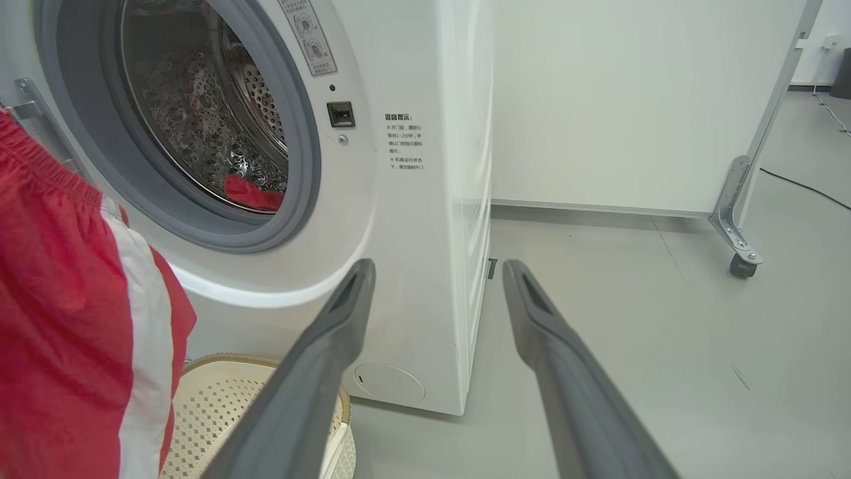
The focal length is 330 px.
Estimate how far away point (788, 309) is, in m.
0.614
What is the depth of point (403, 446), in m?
0.477
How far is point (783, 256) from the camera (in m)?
0.737
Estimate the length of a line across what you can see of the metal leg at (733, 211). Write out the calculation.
Physical size ≈ 23.4 cm
Edge pixels: (729, 172), (740, 276)
Apparent size = √((740 − 729)² + (276 − 172)²) = 105 px
